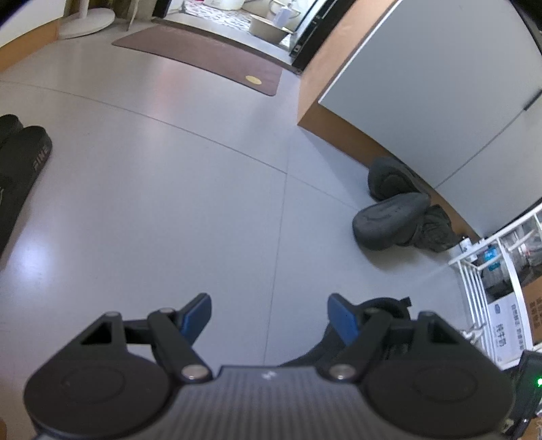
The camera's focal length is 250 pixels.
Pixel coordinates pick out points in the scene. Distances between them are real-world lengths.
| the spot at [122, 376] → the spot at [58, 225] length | 29 centimetres. |
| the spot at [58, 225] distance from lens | 23 centimetres. |
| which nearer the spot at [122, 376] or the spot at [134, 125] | The spot at [122, 376]. |
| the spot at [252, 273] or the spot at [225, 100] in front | The spot at [252, 273]. |
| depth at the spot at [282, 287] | 34 centimetres. |
